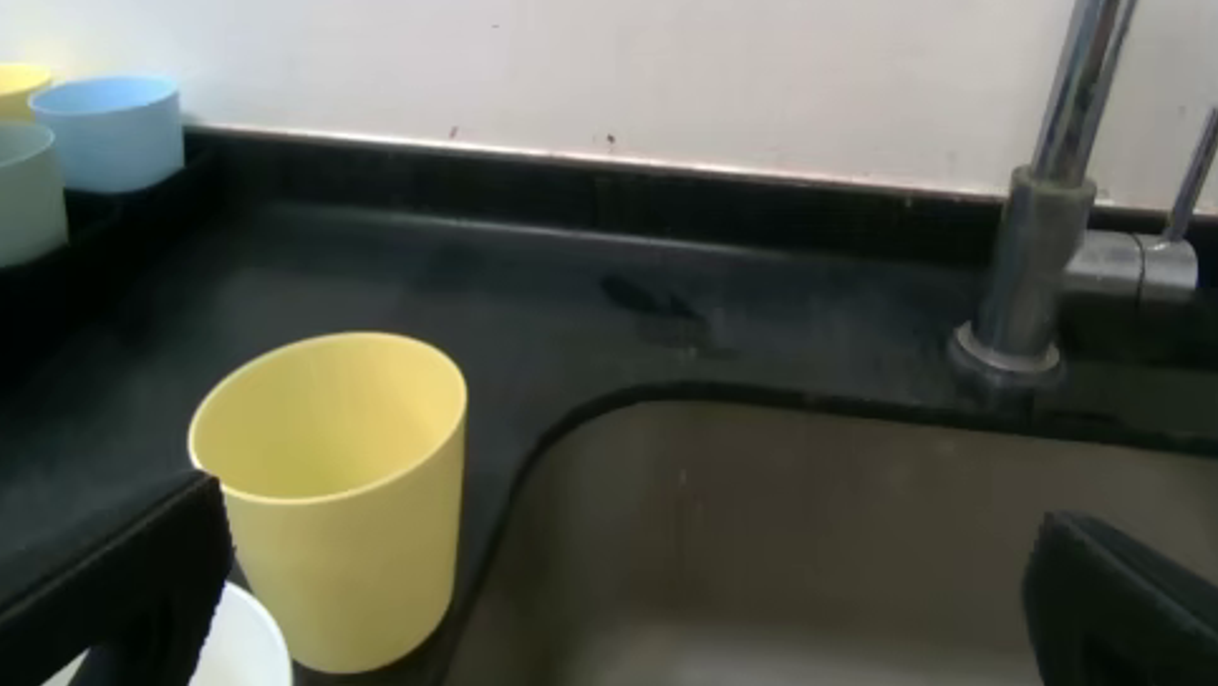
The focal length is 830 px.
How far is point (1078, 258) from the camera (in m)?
0.380
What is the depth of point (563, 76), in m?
0.496
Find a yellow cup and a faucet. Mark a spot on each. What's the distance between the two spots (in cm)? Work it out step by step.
Yellow cup: at (324, 435), depth ≈ 27.3 cm
Faucet: at (1060, 258), depth ≈ 37.5 cm
Gap in the image plane ≈ 30.3 cm
Depth gap = 37.5 - 27.3 = 10.2 cm
Total distance = √(gap in the image plane² + depth gap²) = √(30.3² + 10.2²) = 32.0 cm
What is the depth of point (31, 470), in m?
0.330
